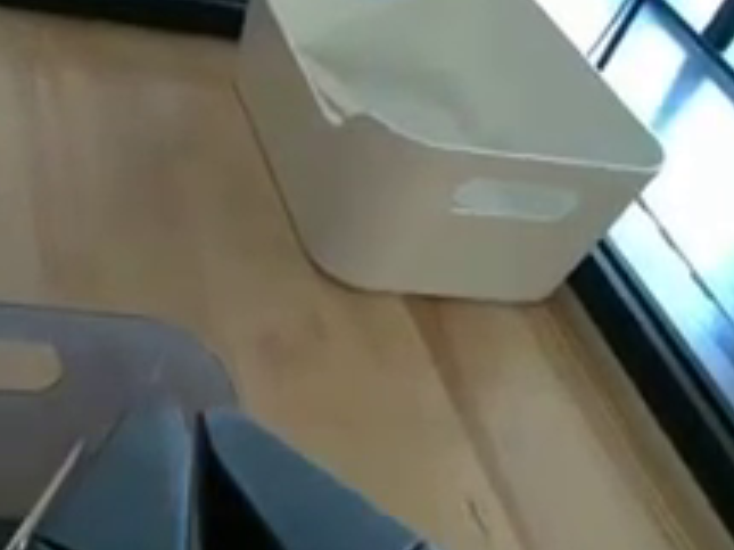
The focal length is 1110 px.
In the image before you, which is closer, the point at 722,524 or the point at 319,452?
the point at 319,452

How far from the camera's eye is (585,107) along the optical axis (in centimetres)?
53.6

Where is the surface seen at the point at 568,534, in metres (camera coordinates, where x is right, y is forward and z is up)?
(0.069, 0.424, -0.093)

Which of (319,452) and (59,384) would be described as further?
(319,452)

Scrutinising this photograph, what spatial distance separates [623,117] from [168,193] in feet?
0.651

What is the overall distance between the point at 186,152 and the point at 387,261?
0.113m

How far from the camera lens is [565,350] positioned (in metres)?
0.509

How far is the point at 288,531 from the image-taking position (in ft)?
0.251

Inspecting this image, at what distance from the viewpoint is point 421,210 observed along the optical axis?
1.497ft

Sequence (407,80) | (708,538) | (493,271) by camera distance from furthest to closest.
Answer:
(407,80) > (493,271) > (708,538)

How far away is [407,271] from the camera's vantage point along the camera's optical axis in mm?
481

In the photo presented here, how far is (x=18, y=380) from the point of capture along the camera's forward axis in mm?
296

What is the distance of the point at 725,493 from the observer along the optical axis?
1.521 feet

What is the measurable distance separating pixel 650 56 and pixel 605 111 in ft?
9.455

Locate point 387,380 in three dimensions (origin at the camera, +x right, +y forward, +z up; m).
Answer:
(0.006, 0.448, -0.041)

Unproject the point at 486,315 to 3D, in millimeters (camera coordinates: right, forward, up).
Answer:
(49, 507, -18)

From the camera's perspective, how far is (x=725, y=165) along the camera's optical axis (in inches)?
114.29

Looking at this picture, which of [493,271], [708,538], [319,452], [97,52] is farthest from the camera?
[97,52]

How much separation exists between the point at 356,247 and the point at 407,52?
0.182 meters

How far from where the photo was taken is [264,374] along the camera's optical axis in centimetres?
42.3

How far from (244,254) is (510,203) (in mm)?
109

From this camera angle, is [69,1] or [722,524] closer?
[722,524]

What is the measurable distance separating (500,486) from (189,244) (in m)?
0.155
